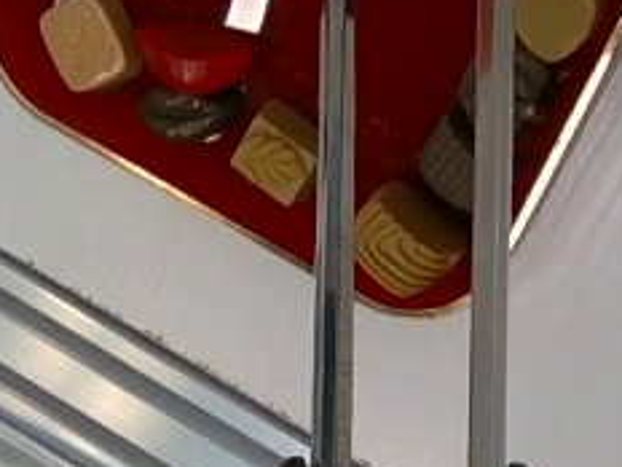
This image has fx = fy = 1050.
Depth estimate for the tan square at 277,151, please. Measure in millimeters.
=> About 289 millimeters from the camera.
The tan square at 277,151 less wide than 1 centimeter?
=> Nope
